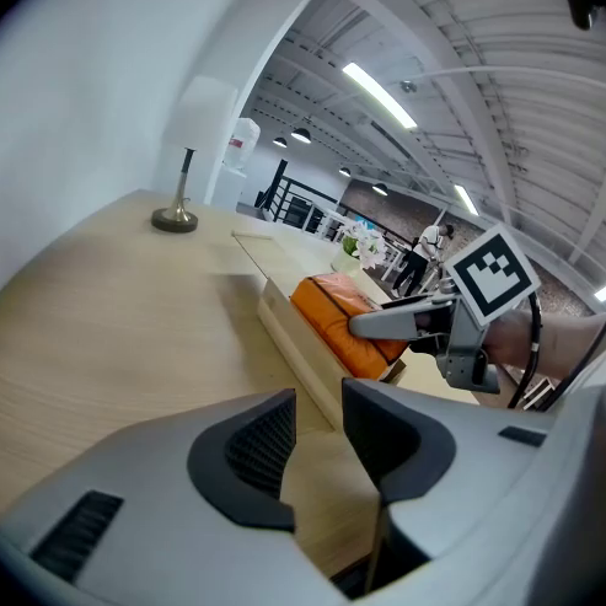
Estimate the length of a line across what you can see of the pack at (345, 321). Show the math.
Actual size ≈ 14.5 cm
Opposite edges: (307, 277), (387, 369)
Size in pixels = √((387 − 307)² + (369 − 277)²) = 122 px
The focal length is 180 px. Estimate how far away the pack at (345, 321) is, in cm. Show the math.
Depth = focal length × actual size / size in pixels = 180 × 14.5 / 122 = 21.4 cm
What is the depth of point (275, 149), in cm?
413.6
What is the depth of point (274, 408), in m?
0.08
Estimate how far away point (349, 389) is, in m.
0.10
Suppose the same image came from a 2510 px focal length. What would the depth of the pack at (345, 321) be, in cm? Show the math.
Depth = focal length × actual size / size in pixels = 2510 × 14.5 / 122 = 298.3 cm
